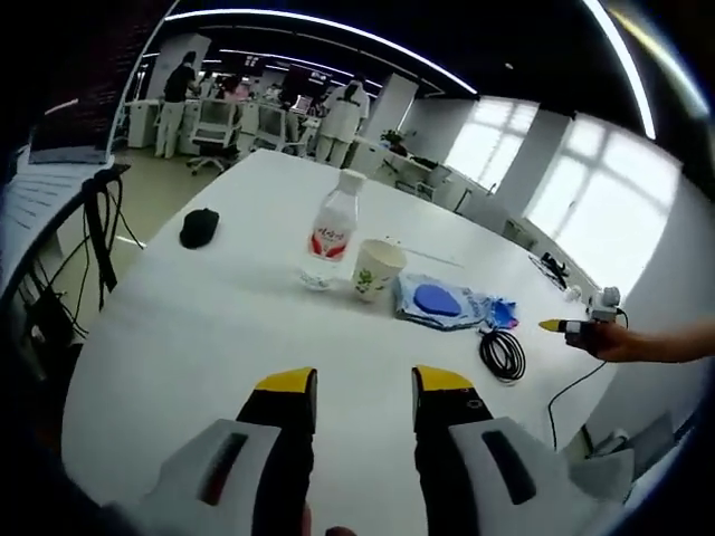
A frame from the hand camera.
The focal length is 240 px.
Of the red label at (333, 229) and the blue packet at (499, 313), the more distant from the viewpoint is the blue packet.
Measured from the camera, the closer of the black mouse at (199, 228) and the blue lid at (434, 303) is the black mouse.
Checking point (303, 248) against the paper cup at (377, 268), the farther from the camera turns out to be point (303, 248).
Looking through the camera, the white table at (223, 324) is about 24 cm away.
